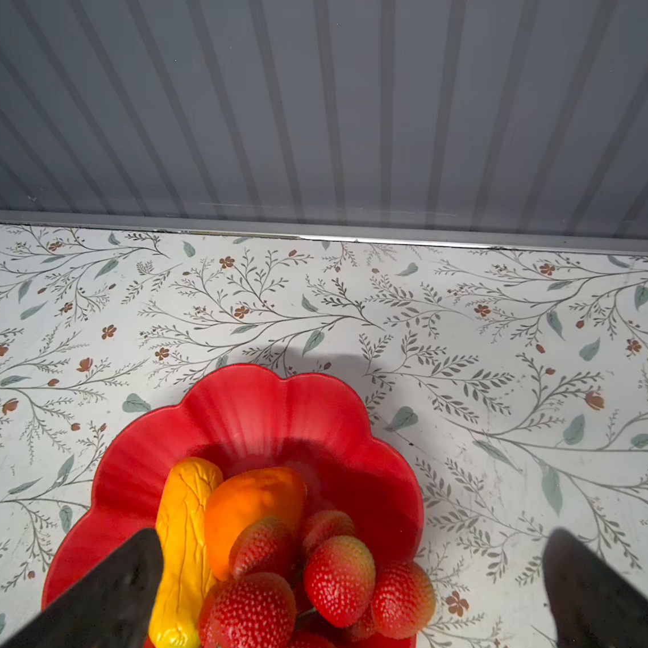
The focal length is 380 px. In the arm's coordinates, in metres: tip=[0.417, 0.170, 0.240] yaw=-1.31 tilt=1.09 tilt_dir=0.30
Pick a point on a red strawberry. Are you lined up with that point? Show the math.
Red strawberry: at (341, 574)
Going straight down, the gripper lands at: (366, 589)
Gap right in the image ~ -0.013 m
Gap up in the image ~ 0.007 m
Image right, in the arm's axes = (cos(yaw), sin(yaw)) = (cos(-1.31), sin(-1.31)) = (0.258, -0.966)
Image up, in the arm's axes = (-sin(yaw), cos(yaw)) = (0.966, 0.258)
Move = gap right * image right + gap up * image up = -0.013 * (0.258, -0.966) + 0.007 * (0.966, 0.258) = (0.003, 0.014) m
New position = tip + move = (0.417, 0.170) + (0.003, 0.014) = (0.420, 0.184) m
Distance to move = sqrt(0.003**2 + 0.014**2) = 0.014 m
Lined up (within 0.02 m)? 0.014 < 0.02, so yes
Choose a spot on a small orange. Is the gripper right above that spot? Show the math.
Small orange: at (261, 493)
Going straight down, the gripper lands at: (366, 589)
Gap right in the image ~ -0.070 m
Gap up in the image ~ 0.054 m
Image right, in the arm's axes = (cos(yaw), sin(yaw)) = (cos(-1.31), sin(-1.31)) = (0.258, -0.966)
Image up, in the arm's axes = (-sin(yaw), cos(yaw)) = (0.966, 0.258)
Move = gap right * image right + gap up * image up = -0.070 * (0.258, -0.966) + 0.054 * (0.966, 0.258) = (0.034, 0.082) m
New position = tip + move = (0.417, 0.170) + (0.034, 0.082) = (0.451, 0.252) m
Distance to move = sqrt(0.034**2 + 0.082**2) = 0.089 m
Lined up (within 0.02 m)? 0.089 >= 0.02, so no
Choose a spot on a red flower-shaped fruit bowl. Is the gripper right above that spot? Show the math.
Red flower-shaped fruit bowl: at (250, 420)
Going straight down, the gripper lands at: (366, 589)
Gap right in the image ~ -0.101 m
Gap up in the image ~ 0.123 m
Image right, in the arm's axes = (cos(yaw), sin(yaw)) = (cos(-1.31), sin(-1.31)) = (0.258, -0.966)
Image up, in the arm's axes = (-sin(yaw), cos(yaw)) = (0.966, 0.258)
Move = gap right * image right + gap up * image up = -0.101 * (0.258, -0.966) + 0.123 * (0.966, 0.258) = (0.093, 0.129) m
New position = tip + move = (0.417, 0.170) + (0.093, 0.129) = (0.510, 0.299) m
Distance to move = sqrt(0.093**2 + 0.129**2) = 0.159 m
Lined up (within 0.02 m)? 0.159 >= 0.02, so no
